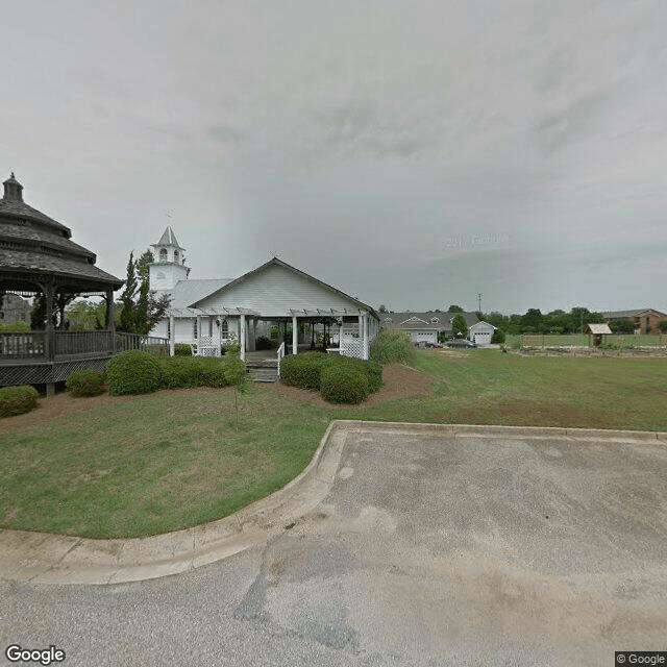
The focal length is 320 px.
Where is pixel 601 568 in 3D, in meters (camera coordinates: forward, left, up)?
(3.30, -2.81, -2.46)

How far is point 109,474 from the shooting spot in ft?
17.4

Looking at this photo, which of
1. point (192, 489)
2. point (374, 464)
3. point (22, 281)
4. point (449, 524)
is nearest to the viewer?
point (449, 524)

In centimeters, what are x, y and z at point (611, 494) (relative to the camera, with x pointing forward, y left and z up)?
(481, -424, -246)

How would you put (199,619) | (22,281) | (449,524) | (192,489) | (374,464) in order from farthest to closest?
(22,281) → (374,464) → (192,489) → (449,524) → (199,619)

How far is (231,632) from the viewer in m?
2.62

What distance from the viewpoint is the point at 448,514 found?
4297 millimetres

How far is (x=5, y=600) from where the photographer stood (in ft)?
9.66

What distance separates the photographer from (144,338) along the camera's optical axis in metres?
16.8

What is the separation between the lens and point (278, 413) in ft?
29.2

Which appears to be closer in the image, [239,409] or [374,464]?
[374,464]

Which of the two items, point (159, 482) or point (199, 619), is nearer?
point (199, 619)

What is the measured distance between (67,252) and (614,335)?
4144 inches

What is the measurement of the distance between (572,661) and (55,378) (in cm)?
1441

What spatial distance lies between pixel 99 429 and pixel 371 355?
1383 cm

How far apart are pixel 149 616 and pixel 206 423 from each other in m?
5.32

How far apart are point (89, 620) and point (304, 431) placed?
4859 mm

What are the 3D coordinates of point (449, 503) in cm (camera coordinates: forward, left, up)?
(457, -168, -247)

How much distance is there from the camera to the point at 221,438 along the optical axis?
694 cm

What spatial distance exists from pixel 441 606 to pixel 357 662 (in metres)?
0.95

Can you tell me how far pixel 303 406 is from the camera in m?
9.71

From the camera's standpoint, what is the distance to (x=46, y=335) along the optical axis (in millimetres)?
11094

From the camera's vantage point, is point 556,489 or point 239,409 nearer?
point 556,489
